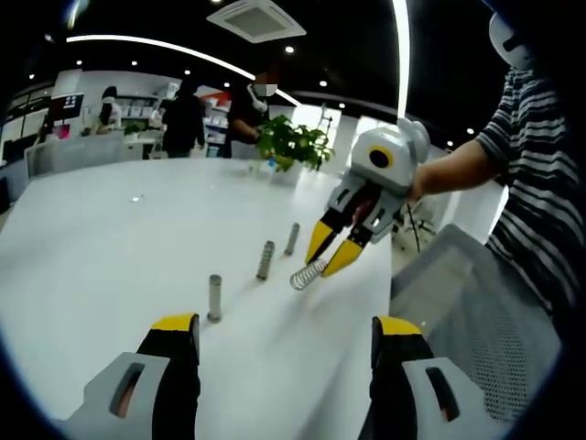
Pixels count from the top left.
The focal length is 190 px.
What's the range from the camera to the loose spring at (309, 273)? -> approx. 19.3 cm
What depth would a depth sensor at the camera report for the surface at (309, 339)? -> approx. 18.8 cm
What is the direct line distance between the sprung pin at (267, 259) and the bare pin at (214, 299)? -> approx. 9.8 cm
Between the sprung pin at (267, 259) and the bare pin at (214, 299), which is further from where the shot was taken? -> the sprung pin
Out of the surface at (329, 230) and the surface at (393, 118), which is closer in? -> the surface at (329, 230)
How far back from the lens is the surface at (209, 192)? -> approx. 54.5 cm
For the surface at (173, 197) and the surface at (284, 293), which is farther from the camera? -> the surface at (173, 197)
